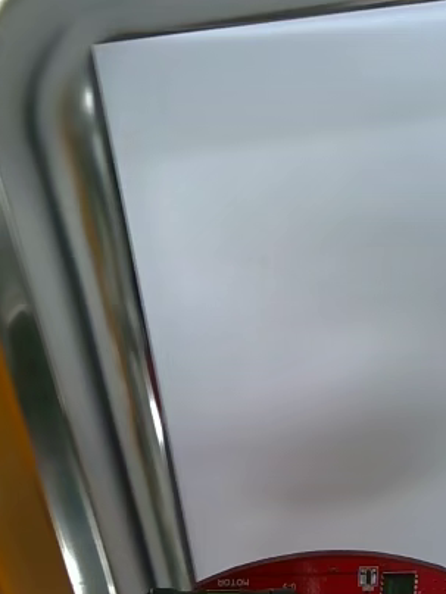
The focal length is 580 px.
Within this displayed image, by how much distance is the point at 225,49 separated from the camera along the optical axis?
13.6 centimetres

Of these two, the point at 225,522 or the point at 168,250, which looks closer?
the point at 168,250

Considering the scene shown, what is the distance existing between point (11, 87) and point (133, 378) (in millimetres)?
75

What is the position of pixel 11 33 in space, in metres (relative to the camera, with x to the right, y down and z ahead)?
(-0.039, -0.049, 0.110)

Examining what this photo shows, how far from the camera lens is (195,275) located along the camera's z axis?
148 mm

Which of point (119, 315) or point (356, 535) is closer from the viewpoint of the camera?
point (119, 315)

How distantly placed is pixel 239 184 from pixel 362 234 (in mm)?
35

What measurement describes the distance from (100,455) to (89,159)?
7.3cm

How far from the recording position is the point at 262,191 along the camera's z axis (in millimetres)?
145

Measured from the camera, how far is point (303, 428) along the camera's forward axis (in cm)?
16.3

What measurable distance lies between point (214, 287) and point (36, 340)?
0.047 m

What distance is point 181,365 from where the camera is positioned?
15.5cm

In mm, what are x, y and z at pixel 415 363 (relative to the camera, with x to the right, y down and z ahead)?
(54, 19, 161)

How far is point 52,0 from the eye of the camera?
11.4 centimetres

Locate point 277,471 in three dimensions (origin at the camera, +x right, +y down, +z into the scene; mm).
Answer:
(16, 51, 166)

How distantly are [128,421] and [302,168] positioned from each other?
80 mm

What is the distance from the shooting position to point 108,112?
136mm

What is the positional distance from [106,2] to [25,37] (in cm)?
1.8

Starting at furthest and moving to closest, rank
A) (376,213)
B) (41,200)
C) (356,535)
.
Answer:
(356,535) > (376,213) > (41,200)

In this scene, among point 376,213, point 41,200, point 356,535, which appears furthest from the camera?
point 356,535

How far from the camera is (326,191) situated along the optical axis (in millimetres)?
146

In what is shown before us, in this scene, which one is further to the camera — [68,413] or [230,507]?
[230,507]

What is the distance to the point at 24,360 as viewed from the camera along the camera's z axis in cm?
12.4
